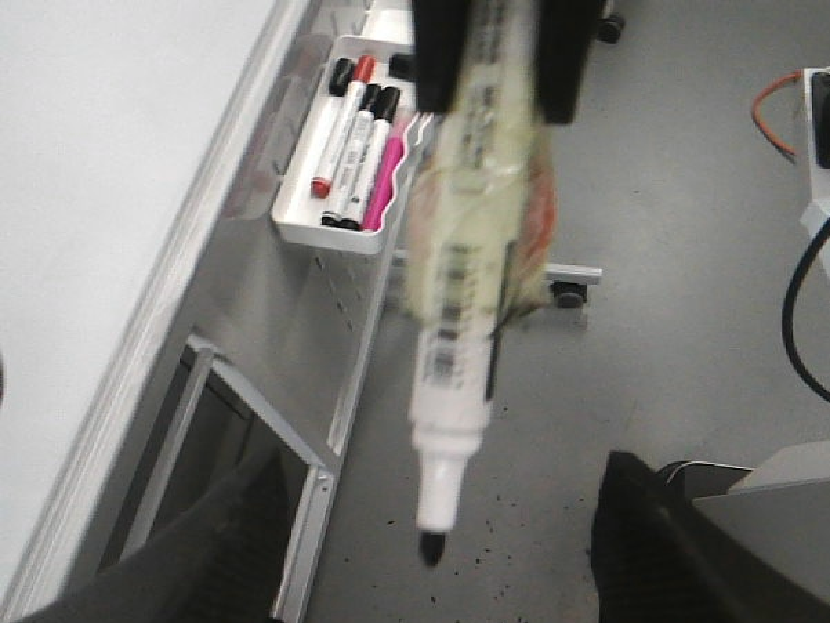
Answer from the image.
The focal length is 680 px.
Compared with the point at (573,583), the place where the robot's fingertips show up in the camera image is higher.
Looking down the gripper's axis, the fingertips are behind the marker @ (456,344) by 0.9 cm.
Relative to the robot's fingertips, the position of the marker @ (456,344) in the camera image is higher.
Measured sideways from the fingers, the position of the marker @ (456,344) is 0.3 cm to the right.
